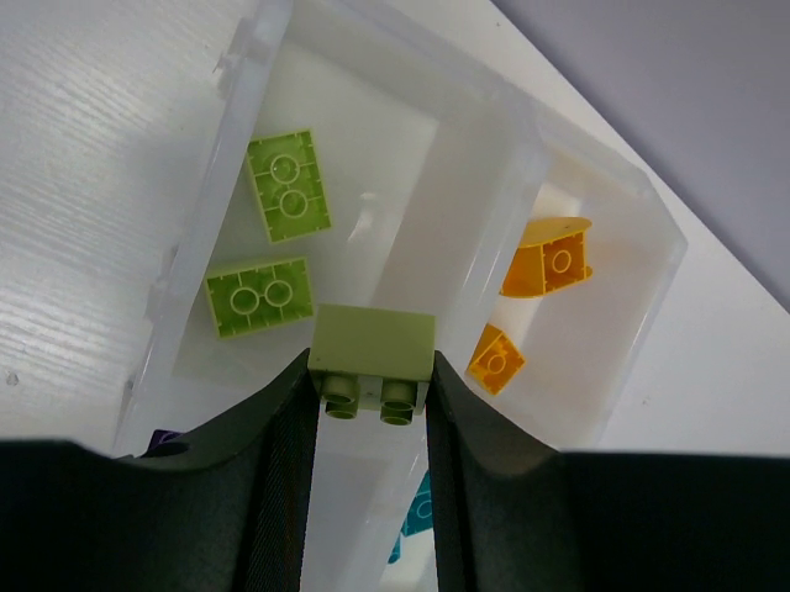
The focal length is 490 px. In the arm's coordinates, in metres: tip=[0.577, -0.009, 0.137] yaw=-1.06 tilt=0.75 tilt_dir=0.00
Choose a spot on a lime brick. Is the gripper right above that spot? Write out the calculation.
Lime brick: pixel (373, 342)
Going straight down, the gripper lands at: (374, 356)
Offset right in the picture ≈ -0.007 m
Offset up in the picture ≈ 0.011 m
Picture right, in the arm's axes = (cos(yaw), sin(yaw)) = (cos(-1.06), sin(-1.06)) = (0.489, -0.872)
Picture up, in the arm's axes = (-sin(yaw), cos(yaw)) = (0.872, 0.489)
Move = offset right × picture right + offset up × picture up = -0.007 × (0.489, -0.872) + 0.011 × (0.872, 0.489) = (0.006, 0.011) m
Goal = tip + move = (0.577, -0.009) + (0.006, 0.011) = (0.583, 0.002) m
Distance to move = √(0.006² + 0.011²) = 0.013 m
Lined up (within 0.02 m)? 0.013 < 0.02, so yes
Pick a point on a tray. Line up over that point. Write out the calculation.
Tray: pixel (370, 136)
Going straight down, the gripper lands at: (374, 356)
Offset right in the picture ≈ 0.043 m
Offset up in the picture ≈ 0.075 m
Picture right, in the arm's axes = (cos(yaw), sin(yaw)) = (cos(-1.06), sin(-1.06)) = (0.489, -0.872)
Picture up, in the arm's axes = (-sin(yaw), cos(yaw)) = (0.872, 0.489)
Move = offset right × picture right + offset up × picture up = 0.043 × (0.489, -0.872) + 0.075 × (0.872, 0.489) = (0.086, -0.001) m
Goal = tip + move = (0.577, -0.009) + (0.086, -0.001) = (0.663, -0.010) m
Distance to move = √(0.086² + (-0.001)²) = 0.086 m
Lined up to begin with (within 0.02 m)? 0.086 ≥ 0.02, so no
